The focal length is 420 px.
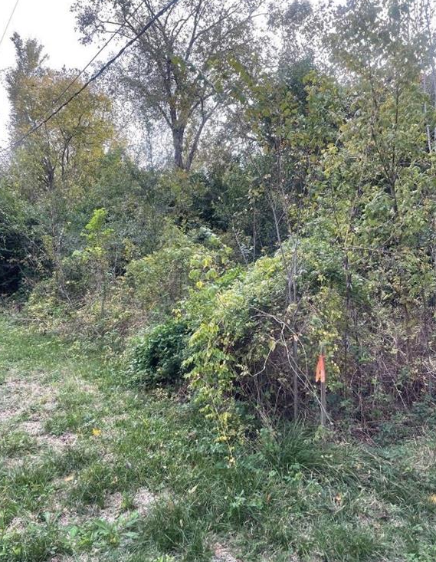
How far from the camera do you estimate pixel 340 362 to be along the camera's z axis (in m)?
3.30

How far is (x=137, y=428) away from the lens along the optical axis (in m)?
3.32

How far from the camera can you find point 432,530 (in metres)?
2.05

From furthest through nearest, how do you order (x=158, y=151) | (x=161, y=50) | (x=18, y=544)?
(x=158, y=151) → (x=161, y=50) → (x=18, y=544)

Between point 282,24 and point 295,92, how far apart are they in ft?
12.0

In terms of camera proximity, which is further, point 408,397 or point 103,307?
point 103,307

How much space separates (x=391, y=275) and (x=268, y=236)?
3.98m

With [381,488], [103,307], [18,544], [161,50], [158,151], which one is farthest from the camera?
[158,151]

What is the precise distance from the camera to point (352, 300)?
338cm

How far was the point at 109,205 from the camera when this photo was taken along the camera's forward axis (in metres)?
10.4

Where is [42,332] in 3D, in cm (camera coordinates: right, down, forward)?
(-292, 86, 692)

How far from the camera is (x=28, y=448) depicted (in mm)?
3068

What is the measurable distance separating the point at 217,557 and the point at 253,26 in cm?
1312

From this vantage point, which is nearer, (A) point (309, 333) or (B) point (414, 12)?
(A) point (309, 333)

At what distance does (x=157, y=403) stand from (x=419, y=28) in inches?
181

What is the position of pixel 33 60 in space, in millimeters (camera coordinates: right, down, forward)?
(-7646, -9101, 17318)

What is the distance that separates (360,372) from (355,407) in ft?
0.99

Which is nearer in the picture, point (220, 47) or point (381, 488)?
point (381, 488)

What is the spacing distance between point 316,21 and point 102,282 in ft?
24.2

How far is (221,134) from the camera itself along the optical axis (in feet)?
38.8

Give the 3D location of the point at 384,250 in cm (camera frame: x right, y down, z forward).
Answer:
(131, -24, 327)

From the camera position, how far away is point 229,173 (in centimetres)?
1016

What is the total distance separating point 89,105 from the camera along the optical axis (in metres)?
13.7
